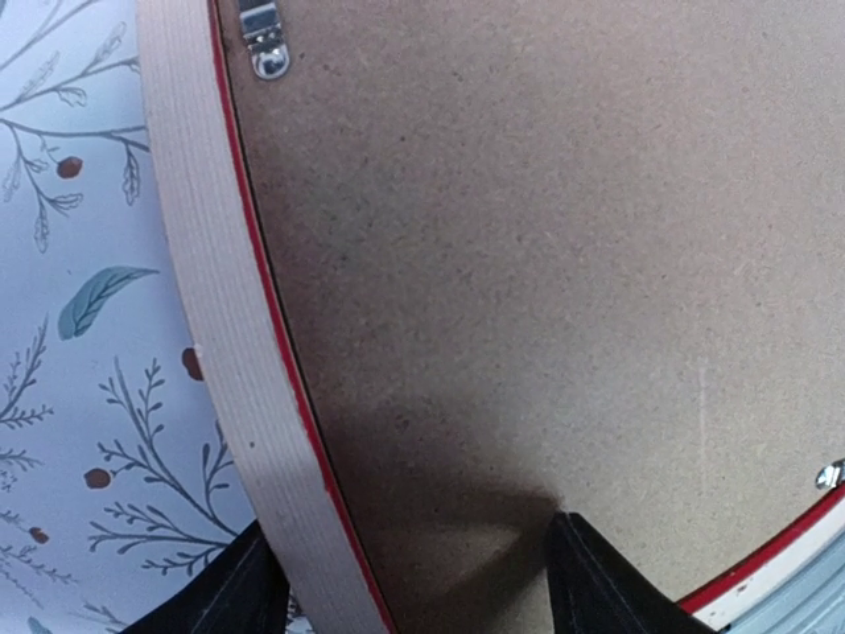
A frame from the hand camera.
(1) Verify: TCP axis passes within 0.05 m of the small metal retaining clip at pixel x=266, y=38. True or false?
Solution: False
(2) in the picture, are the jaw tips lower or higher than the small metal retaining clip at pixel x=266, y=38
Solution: Lower
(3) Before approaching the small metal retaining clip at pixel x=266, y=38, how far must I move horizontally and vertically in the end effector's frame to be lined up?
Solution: Left by 0.030 m, then up by 0.103 m
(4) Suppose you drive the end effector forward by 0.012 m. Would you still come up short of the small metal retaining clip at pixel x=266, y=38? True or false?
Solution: True
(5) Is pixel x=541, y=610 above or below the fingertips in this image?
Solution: Below
